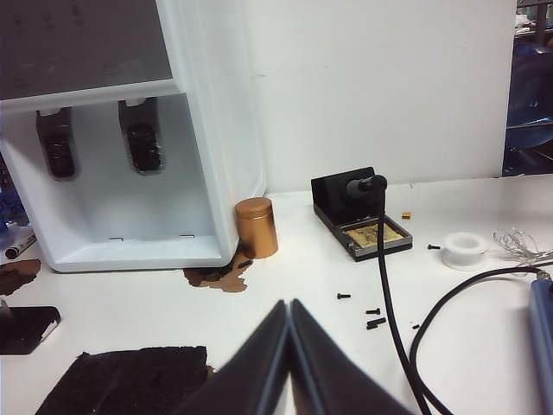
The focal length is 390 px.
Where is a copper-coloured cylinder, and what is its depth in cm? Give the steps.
Position in the image: (254, 212)
Edges: (252, 198), (260, 258)
Size in pixels = √((260 - 252)² + (258 - 198)²) = 61 px
True size ≈ 7.5 cm
Depth = focal length · true size / size in pixels = 390 · 7.5 / 61 = 48.0 cm
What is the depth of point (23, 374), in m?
0.35
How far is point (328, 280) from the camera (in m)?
0.42
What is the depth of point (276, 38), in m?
0.58
